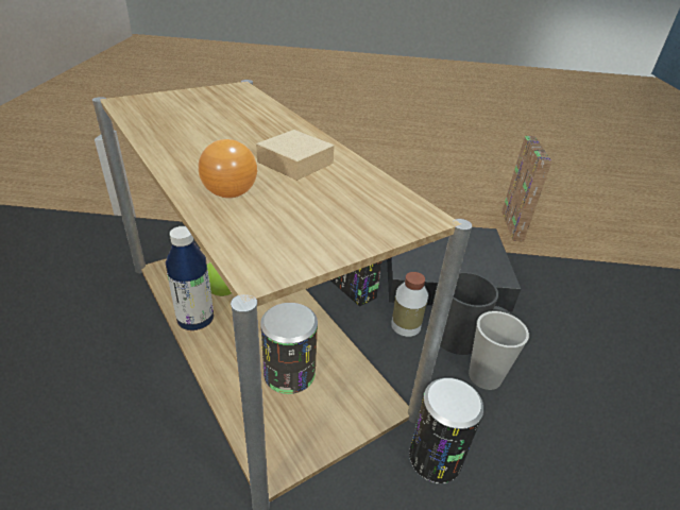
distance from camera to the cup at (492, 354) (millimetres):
637
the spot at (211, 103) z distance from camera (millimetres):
689
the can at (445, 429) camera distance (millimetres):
504
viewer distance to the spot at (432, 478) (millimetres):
561
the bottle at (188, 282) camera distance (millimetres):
679
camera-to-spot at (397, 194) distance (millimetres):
498
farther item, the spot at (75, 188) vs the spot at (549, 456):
spot at (75, 188)
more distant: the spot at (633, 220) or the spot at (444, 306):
spot at (633, 220)
